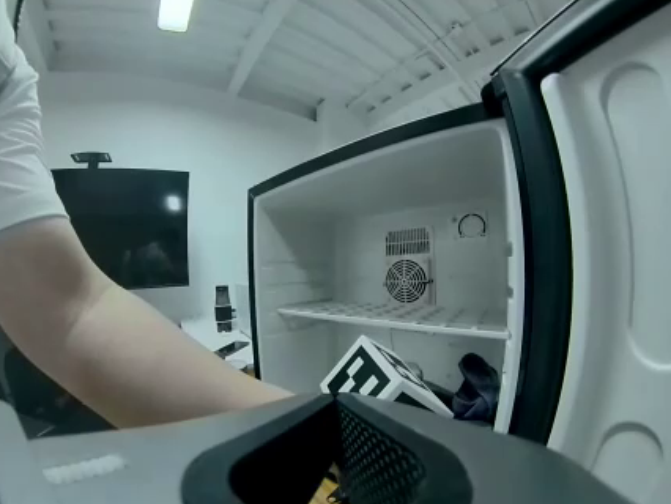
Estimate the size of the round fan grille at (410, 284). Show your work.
Real size ≈ 8.0 cm
Edge pixels: (391, 265), (421, 295)
Apparent size = √((421 - 391)² + (295 - 265)²) = 42 px
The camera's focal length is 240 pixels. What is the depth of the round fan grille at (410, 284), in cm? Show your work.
Depth = focal length · real size / apparent size = 240 · 8.0 / 42 = 45.7 cm
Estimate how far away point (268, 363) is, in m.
0.404
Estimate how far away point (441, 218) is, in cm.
39.7
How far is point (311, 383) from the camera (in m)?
0.486
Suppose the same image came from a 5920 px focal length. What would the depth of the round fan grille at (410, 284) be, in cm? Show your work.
Depth = focal length · real size / apparent size = 5920 · 8.0 / 42 = 1127.6 cm
